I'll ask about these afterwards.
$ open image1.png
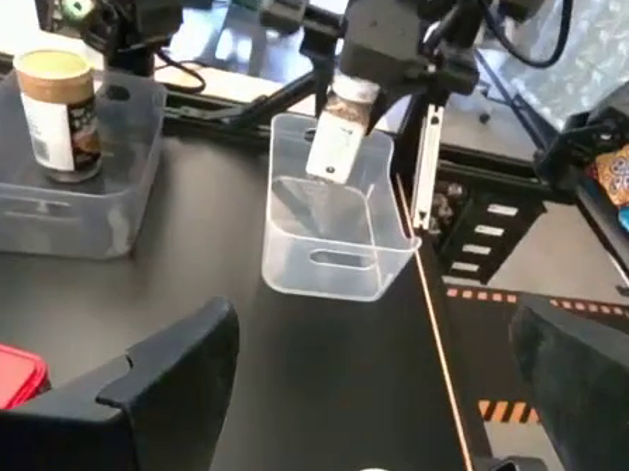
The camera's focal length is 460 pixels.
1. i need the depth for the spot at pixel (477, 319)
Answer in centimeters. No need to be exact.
Somewhere near 161 cm.
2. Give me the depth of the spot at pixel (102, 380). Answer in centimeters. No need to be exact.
It's roughly 7 cm from the lens.
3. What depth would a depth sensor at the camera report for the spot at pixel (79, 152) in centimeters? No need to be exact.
It's 44 cm away.
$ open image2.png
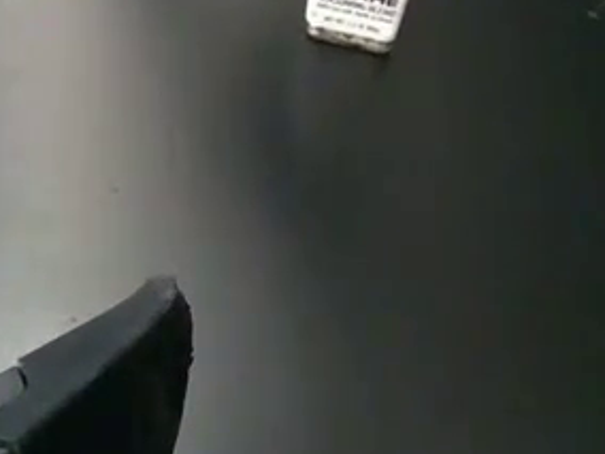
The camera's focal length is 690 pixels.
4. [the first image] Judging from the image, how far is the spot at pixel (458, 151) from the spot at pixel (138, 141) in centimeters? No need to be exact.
approx 44 cm
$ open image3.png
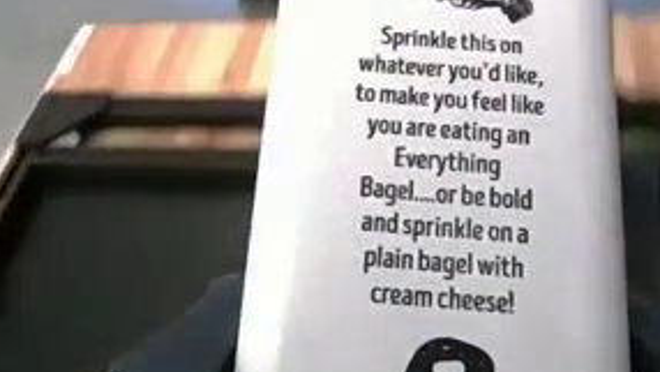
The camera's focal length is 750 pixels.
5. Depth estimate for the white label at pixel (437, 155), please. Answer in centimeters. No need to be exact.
It's roughly 8 cm from the lens.
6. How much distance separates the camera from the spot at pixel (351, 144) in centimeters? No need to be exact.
Estimated at 8 cm.
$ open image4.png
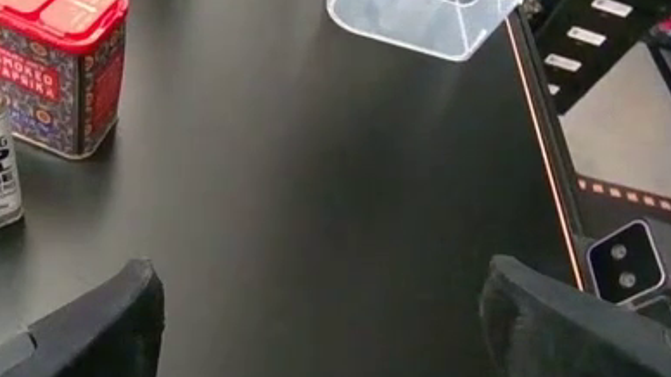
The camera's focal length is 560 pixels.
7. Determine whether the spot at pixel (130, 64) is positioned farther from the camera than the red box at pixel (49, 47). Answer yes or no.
Yes.
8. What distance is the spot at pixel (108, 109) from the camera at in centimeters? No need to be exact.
28 cm, roughly.
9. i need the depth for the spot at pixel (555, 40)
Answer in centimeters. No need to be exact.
70 cm.
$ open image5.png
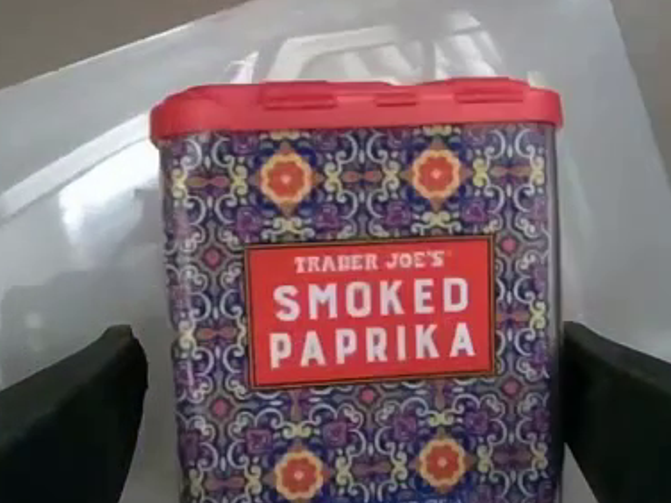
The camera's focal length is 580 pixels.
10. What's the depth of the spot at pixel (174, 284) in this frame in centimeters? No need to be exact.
It's about 8 cm away.
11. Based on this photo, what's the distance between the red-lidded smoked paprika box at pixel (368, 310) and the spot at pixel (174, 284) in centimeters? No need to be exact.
Straight line: 3 cm.
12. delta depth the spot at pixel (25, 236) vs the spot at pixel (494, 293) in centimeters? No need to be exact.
Depth difference is 2 cm.
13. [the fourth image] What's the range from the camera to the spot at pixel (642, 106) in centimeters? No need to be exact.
I'd estimate 218 cm.
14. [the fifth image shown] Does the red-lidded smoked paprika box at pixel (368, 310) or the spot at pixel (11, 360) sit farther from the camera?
The spot at pixel (11, 360) is further.
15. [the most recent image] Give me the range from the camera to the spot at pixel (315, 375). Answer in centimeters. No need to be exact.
Close to 8 cm.
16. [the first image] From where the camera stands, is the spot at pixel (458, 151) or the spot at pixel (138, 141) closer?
The spot at pixel (138, 141) is closer to the camera.
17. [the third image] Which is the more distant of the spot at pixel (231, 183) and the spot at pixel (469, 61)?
The spot at pixel (231, 183) is more distant.
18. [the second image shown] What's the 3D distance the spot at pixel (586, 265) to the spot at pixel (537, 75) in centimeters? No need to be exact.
Close to 10 cm.
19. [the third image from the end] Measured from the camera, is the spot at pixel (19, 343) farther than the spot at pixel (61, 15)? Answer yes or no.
No.
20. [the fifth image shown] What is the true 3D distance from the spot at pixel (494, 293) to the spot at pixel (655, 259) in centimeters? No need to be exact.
7 cm
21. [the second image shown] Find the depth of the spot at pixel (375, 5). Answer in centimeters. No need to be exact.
The spot at pixel (375, 5) sits about 29 cm away.
